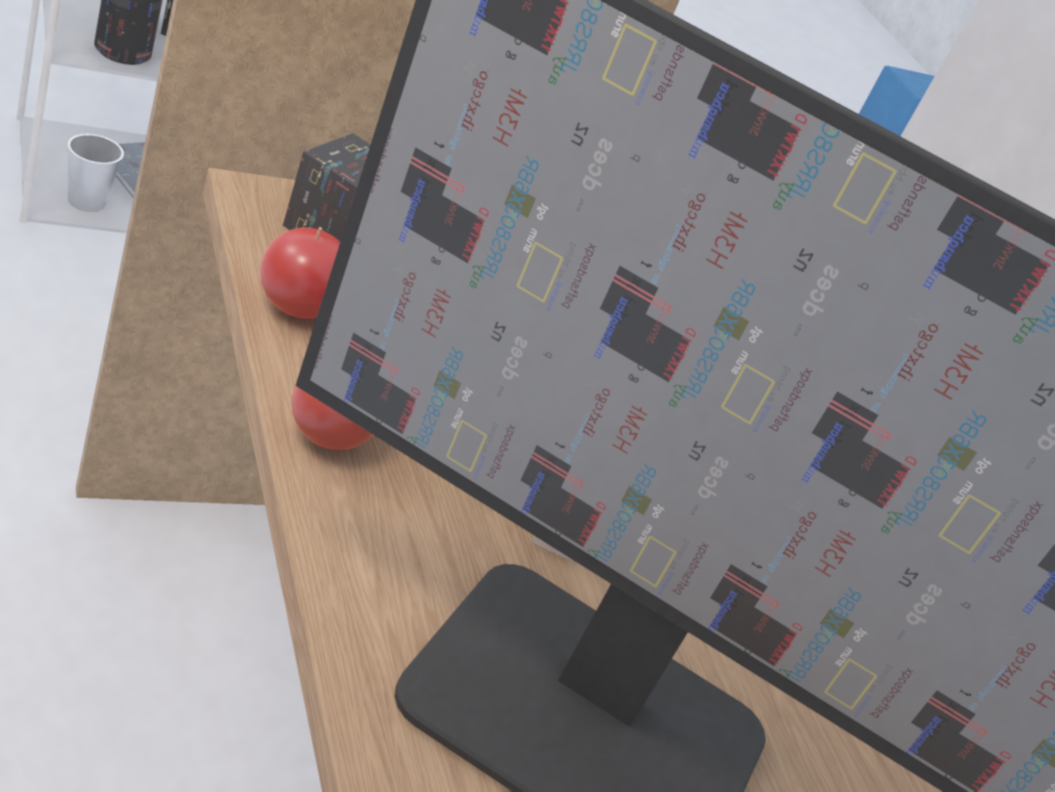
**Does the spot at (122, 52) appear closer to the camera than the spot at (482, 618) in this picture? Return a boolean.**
False

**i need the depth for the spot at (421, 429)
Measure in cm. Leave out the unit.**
84.3

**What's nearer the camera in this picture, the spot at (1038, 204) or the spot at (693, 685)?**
spot at (693, 685)

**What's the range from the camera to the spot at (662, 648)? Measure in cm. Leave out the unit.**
84.9

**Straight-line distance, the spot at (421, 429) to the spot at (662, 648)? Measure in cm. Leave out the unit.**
20.0

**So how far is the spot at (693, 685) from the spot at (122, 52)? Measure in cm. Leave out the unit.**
155.1

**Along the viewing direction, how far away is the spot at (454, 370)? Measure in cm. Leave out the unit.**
81.2

